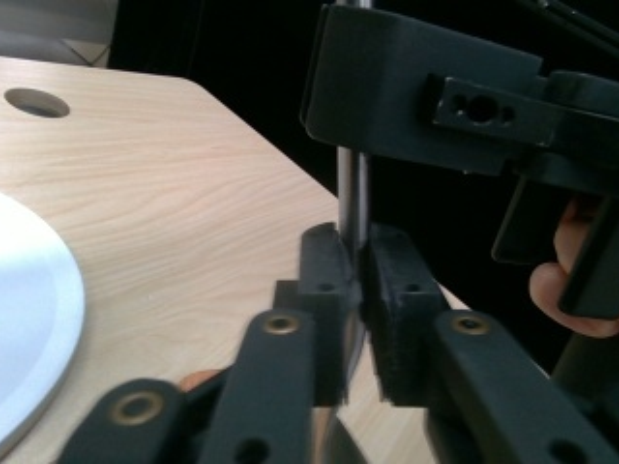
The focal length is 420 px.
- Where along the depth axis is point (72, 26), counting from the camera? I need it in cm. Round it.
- approximately 149 cm
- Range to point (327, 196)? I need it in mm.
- approximately 512 mm
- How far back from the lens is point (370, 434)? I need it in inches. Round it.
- approximately 10 in
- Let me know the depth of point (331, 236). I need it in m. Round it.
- approximately 0.11 m
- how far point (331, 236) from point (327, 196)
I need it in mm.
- approximately 407 mm
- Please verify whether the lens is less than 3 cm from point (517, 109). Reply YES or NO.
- NO
